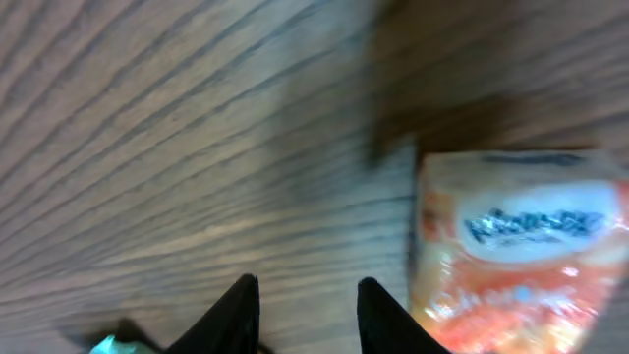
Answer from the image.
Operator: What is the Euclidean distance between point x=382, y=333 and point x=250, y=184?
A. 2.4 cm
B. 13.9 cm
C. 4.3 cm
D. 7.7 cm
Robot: D
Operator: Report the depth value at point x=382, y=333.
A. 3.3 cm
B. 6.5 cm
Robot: B
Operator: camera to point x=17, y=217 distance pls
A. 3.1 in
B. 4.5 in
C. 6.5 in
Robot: C
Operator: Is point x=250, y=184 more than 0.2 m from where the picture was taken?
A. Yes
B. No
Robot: B
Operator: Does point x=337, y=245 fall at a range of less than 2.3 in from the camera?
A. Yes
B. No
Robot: B
